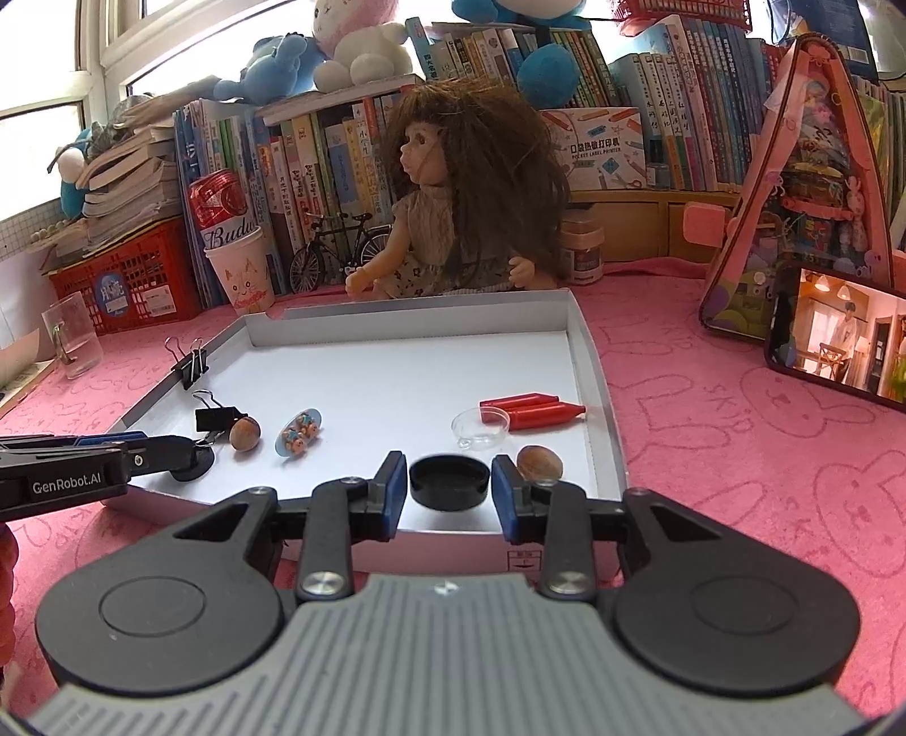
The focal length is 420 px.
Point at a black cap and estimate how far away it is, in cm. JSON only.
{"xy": [449, 483], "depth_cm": 15.4}
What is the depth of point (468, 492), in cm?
15.1
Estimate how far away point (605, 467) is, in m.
0.174
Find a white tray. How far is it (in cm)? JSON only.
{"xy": [584, 342], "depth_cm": 25.5}
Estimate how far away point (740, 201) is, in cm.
28.0
